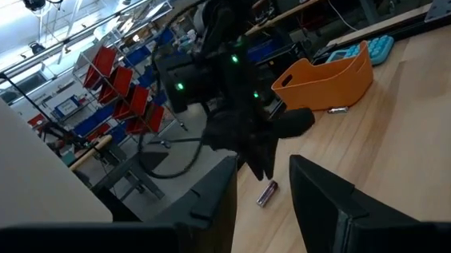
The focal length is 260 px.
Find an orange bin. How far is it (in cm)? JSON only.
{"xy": [328, 85], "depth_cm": 50.1}
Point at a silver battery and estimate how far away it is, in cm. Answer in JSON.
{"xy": [271, 188], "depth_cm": 44.0}
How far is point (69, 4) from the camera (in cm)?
418.4
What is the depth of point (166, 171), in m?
3.19
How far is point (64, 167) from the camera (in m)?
0.28
